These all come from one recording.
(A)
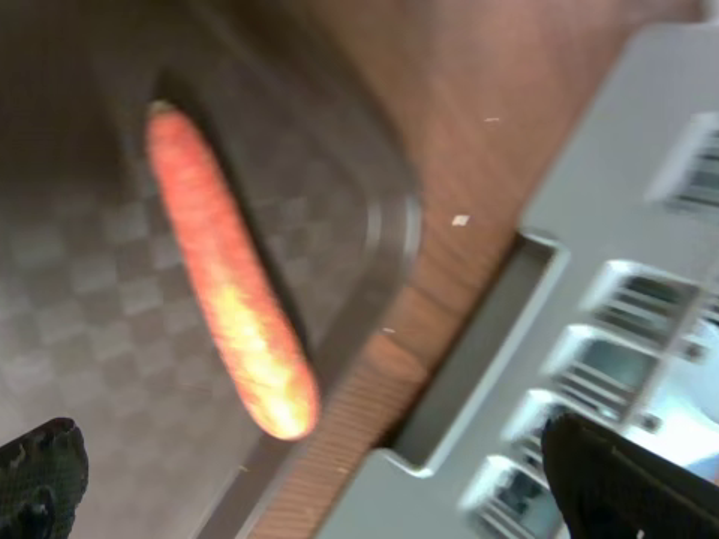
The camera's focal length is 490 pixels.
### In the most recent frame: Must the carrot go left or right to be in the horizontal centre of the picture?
right

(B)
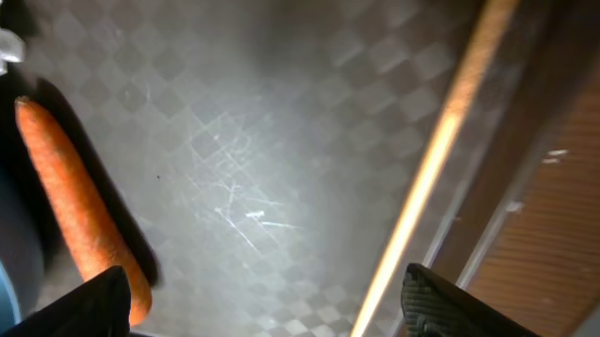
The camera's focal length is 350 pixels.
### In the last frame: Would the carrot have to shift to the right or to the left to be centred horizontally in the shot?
right

